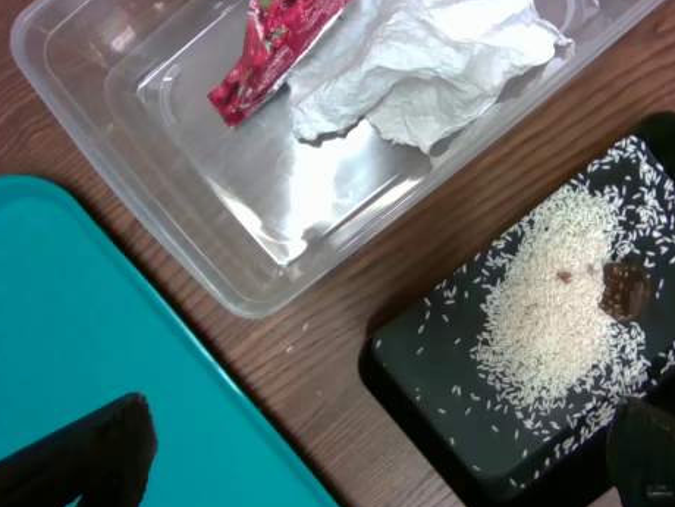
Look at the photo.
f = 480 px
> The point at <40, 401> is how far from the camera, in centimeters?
Estimated at 35.8 centimeters.
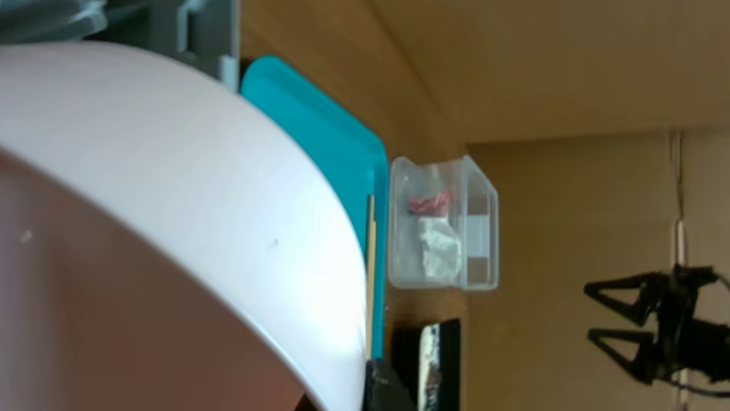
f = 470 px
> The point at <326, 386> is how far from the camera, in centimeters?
Estimated at 6.5 centimeters.
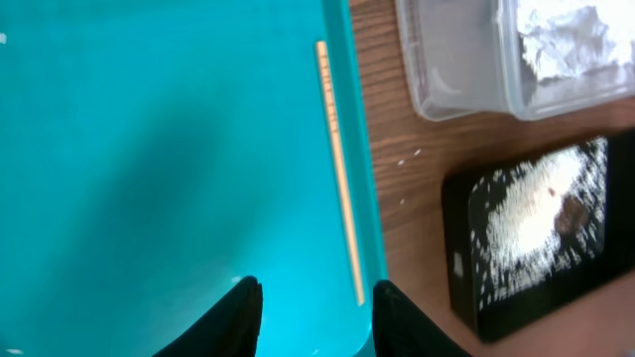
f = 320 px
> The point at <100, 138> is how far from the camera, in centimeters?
Estimated at 21.8 centimeters.
